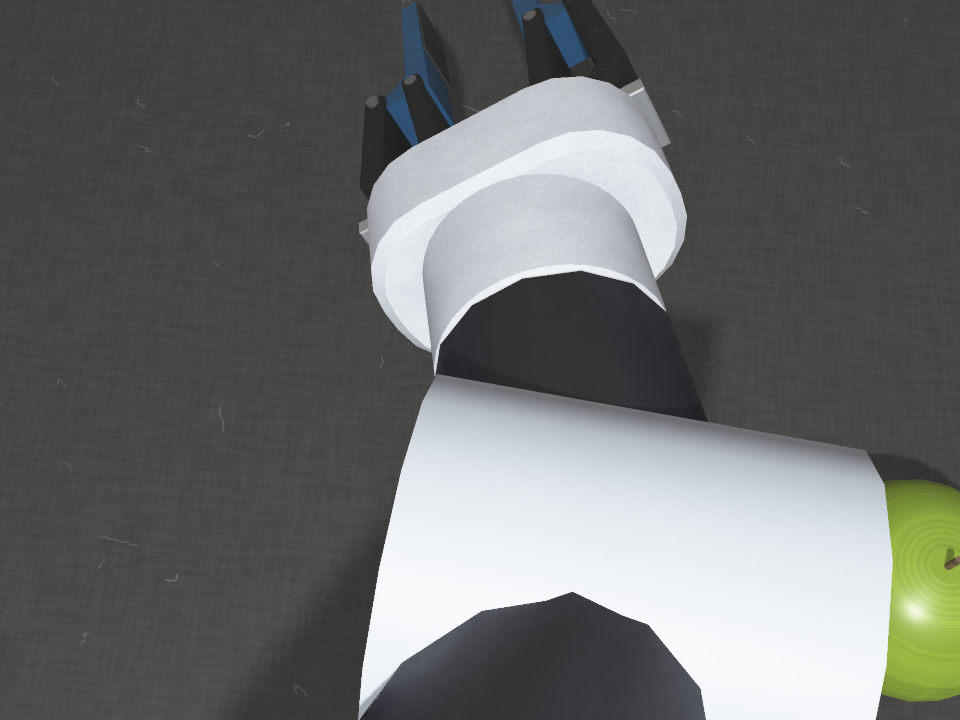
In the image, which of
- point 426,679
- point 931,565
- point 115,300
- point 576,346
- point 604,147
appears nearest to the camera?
point 426,679

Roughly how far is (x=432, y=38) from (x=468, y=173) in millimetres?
145

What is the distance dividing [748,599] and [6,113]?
1.548 ft

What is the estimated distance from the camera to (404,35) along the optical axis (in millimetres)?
422

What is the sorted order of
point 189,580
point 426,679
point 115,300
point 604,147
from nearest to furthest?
1. point 426,679
2. point 604,147
3. point 189,580
4. point 115,300

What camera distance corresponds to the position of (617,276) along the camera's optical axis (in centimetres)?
27.0

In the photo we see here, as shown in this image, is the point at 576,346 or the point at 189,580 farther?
the point at 189,580

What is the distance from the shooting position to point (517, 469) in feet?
0.672

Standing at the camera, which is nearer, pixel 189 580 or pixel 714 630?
pixel 714 630

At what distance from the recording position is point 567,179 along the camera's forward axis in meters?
0.295

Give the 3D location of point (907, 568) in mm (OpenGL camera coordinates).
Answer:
(144, -70, -394)

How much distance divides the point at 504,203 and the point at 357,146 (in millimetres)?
270

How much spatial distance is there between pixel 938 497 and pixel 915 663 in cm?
5.8

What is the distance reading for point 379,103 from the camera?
0.393m

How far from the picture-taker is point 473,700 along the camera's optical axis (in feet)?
0.586

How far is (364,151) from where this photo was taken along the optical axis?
1.234 ft

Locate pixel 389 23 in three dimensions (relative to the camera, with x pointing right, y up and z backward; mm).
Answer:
(-44, 164, -569)

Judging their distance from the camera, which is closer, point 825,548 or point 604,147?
point 825,548

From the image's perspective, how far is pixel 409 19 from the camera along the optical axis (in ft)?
1.406

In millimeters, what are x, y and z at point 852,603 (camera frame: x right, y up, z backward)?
(62, -40, -194)

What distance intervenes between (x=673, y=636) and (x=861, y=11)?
46.2 centimetres

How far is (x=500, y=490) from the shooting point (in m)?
0.201

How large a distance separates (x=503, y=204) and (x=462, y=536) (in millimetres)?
112
